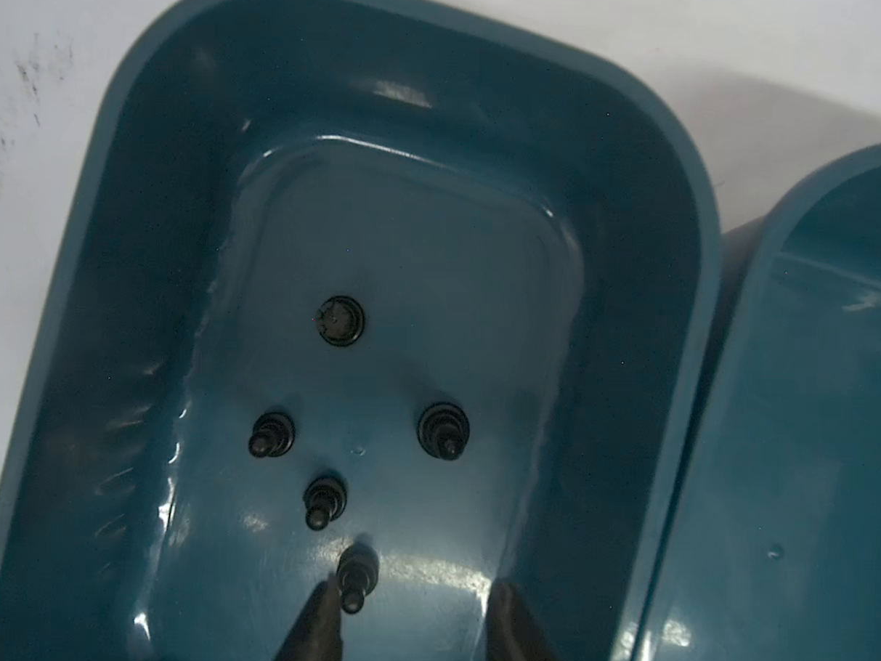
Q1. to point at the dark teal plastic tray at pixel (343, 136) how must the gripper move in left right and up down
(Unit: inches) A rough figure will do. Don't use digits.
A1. one inch to the left, then three inches up

